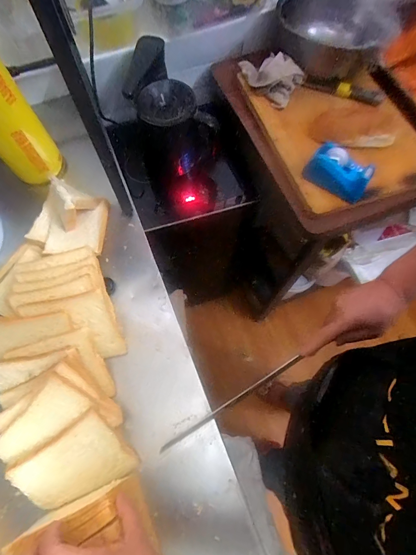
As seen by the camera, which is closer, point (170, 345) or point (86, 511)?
point (86, 511)

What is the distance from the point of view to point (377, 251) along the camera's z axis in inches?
37.38

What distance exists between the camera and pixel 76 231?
0.536 meters

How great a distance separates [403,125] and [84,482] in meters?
0.791

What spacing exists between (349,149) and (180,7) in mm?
429

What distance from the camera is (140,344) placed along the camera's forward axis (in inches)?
19.42

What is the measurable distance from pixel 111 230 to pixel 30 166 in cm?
17.9

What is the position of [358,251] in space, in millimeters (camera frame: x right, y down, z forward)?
(461, -78, 938)

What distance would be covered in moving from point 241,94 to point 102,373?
0.637m

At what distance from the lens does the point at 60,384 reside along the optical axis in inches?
15.41

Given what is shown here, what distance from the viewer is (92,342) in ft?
1.473

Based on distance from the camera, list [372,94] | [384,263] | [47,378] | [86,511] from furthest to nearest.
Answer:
[384,263], [372,94], [47,378], [86,511]

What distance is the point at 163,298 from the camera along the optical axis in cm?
51.2

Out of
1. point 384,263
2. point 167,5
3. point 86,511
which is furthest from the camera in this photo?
point 384,263

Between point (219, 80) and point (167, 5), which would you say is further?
point (219, 80)

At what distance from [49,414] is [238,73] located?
0.746 metres

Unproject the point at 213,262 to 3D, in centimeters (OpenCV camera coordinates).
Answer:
(1.8, -5.3, 111.3)

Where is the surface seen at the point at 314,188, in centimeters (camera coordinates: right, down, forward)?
(20.3, -16.9, 58.4)

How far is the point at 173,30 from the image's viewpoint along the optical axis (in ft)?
2.128

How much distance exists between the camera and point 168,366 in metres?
0.480

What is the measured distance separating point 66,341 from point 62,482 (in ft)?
0.568

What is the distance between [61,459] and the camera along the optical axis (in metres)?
0.376

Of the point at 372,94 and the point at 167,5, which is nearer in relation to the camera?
the point at 167,5
